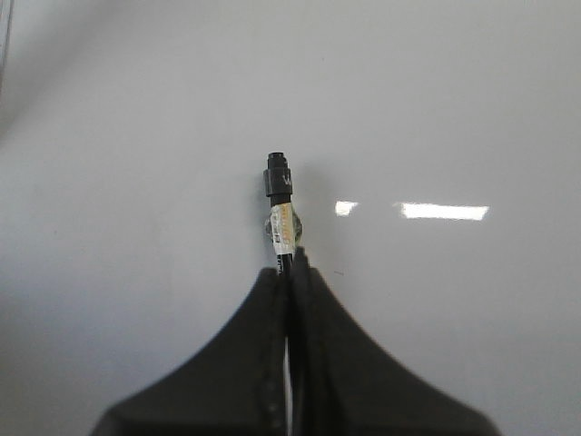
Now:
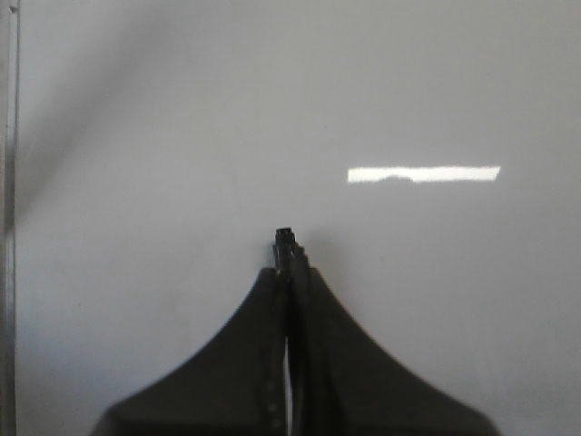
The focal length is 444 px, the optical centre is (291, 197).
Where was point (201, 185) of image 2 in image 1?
[193, 112]
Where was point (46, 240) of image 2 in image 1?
[27, 161]
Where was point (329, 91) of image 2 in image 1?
[328, 25]
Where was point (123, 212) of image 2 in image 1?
[111, 135]
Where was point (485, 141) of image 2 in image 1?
[481, 78]
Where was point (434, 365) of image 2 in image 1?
[427, 303]
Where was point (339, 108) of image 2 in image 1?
[337, 42]
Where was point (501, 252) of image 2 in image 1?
[497, 189]
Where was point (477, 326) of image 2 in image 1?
[473, 263]
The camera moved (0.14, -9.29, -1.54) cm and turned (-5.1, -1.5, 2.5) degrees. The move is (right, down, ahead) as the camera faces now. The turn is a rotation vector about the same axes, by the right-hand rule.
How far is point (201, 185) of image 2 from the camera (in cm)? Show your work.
Match in image 1: (193, 112)
Lens distortion: small
With the camera's turn undone = (193, 112) rotated by (5.1, 1.5, -2.5) degrees = (199, 75)
Shift in y = 75 - 185 = -110 px
Pixels from centre = 75 - 197 = -122 px
Depth = (focal length * move down - pixels from centre * move ahead) / shift = (444 * (-9.29) - (-122) * (-1.54)) / (-110) = (-4124.76 - 187.88) / (-110) = -4312.64 / (-110) = 39.2 cm
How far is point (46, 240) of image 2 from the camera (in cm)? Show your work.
Match in image 1: (27, 161)
Lens distortion: small
With the camera's turn undone = (27, 161) rotated by (5.1, 1.5, -2.5) degrees = (38, 133)
Shift in y = 133 - 240 = -107 px
Pixels from centre = 133 - 197 = -64 px
Depth = (focal length * move down - pixels from centre * move ahead) / shift = (444 * (-9.29) - (-64) * (-1.54)) / (-107) = (-4124.76 - 98.56) / (-107) = -4223.32 / (-107) = 39.5 cm
